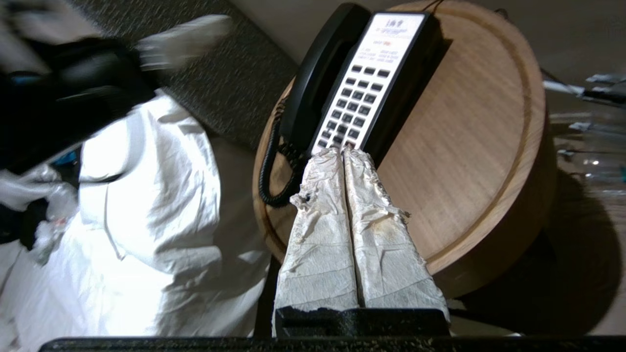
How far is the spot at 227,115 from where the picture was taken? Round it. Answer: about 65 cm
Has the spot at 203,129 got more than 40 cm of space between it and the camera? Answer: yes
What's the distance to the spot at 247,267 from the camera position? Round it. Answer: about 76 cm
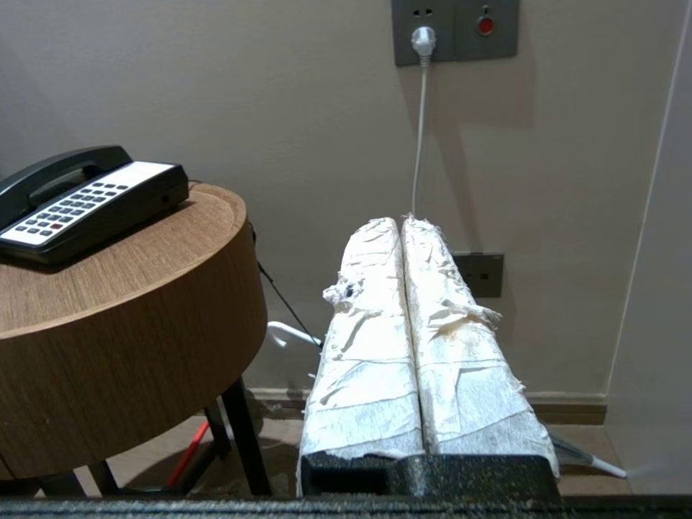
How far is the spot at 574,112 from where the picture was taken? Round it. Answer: about 66 cm
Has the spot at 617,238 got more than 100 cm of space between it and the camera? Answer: no
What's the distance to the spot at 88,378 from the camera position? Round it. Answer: about 42 cm
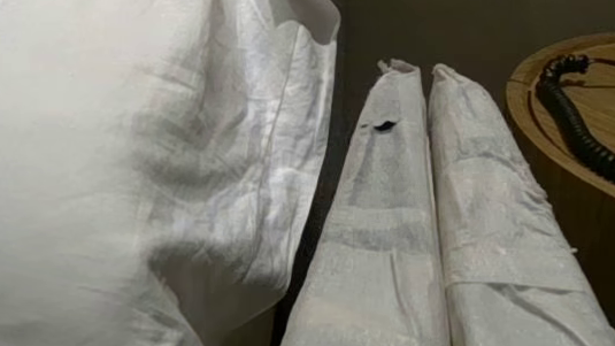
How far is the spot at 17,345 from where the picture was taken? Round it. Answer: about 32 cm
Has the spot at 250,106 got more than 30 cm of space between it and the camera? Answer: yes
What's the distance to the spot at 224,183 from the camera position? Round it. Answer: about 43 cm
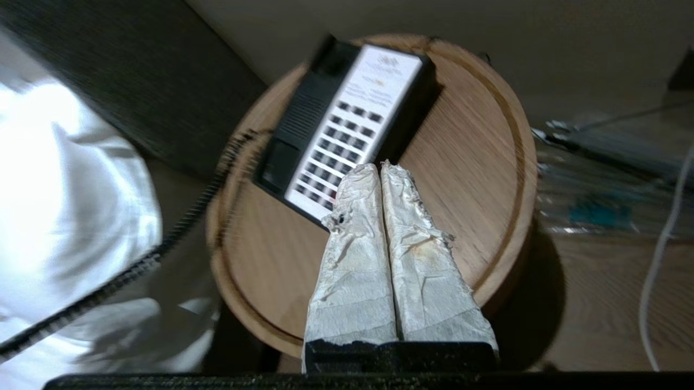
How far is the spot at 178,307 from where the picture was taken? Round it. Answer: about 66 cm
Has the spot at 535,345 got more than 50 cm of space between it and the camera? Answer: yes
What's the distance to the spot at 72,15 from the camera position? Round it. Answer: about 45 cm
